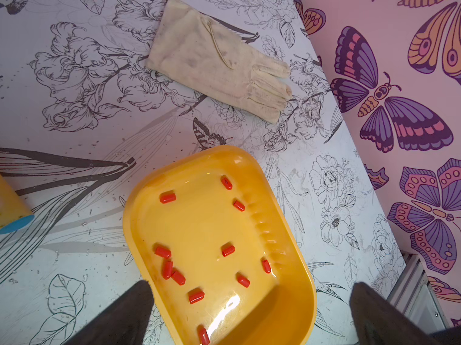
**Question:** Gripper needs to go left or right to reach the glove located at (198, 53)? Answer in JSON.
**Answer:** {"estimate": "left"}

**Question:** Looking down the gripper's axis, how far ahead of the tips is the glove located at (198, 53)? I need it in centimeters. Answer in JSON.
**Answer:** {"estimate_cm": 31.6}

